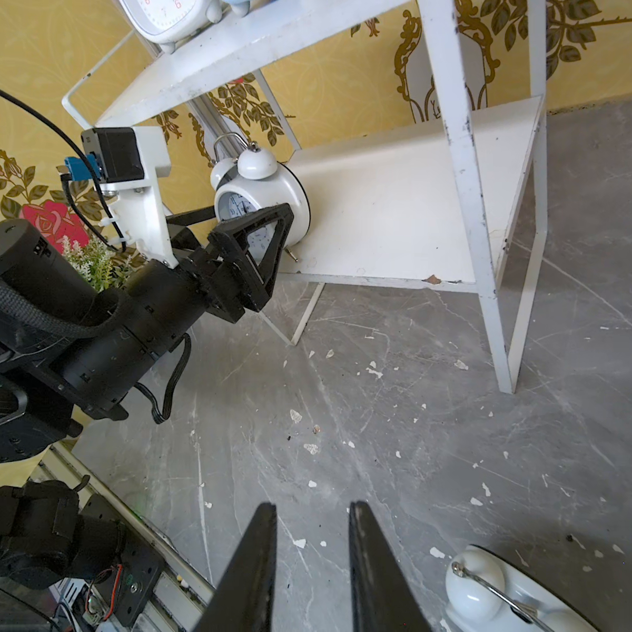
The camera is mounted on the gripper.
In the photo, the twin-bell clock at [269, 186] is found to the left of the gripper.
To face the twin-bell clock at [269, 186] head-on, the arm should shift in its camera frame up.
The fingertips would come level with the twin-bell clock at [269, 186] after a forward move of 10 inches.
